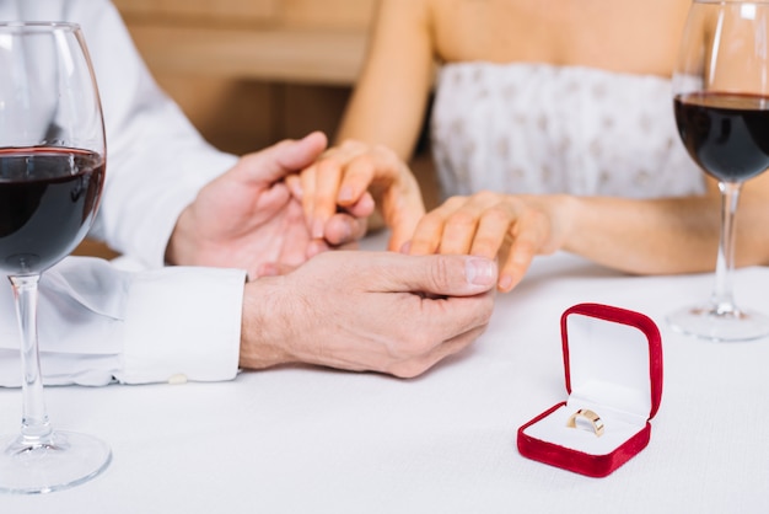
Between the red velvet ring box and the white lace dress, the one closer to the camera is the red velvet ring box.
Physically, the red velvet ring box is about 8.0cm in length.
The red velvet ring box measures 4.5cm across.
